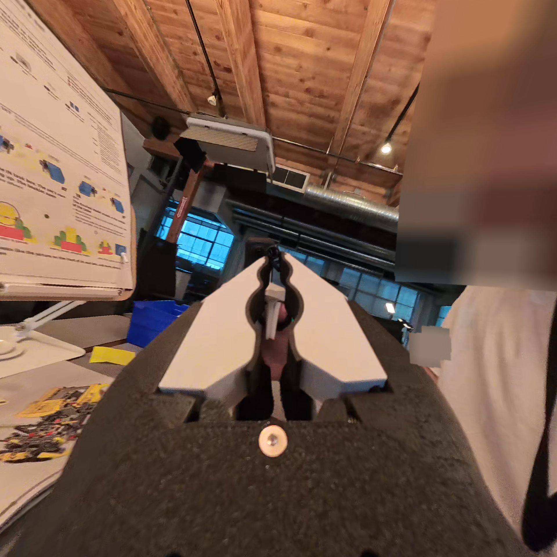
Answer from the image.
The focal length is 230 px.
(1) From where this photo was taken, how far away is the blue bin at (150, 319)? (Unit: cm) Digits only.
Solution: 57.5
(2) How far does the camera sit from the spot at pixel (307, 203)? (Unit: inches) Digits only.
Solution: 158.3
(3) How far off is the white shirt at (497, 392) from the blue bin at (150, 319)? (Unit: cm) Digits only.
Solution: 64.8
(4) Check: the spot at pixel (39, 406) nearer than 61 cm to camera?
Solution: Yes
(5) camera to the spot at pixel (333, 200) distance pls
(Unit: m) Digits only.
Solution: 3.789
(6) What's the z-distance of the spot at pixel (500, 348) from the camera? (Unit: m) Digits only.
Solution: 0.296
